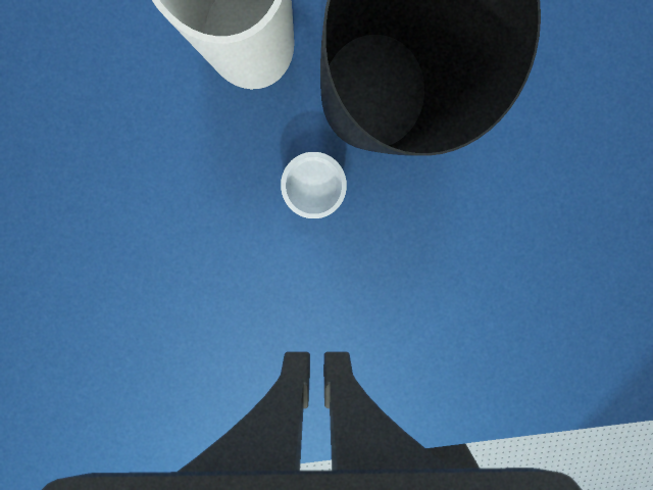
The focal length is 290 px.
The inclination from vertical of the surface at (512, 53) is 2 deg.
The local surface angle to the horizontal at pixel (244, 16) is 0 deg.
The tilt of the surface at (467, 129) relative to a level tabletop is 88 deg.
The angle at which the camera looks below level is 73 deg.
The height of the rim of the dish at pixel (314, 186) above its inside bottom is 1.5 cm.
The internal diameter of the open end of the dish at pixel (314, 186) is 4.5 cm.
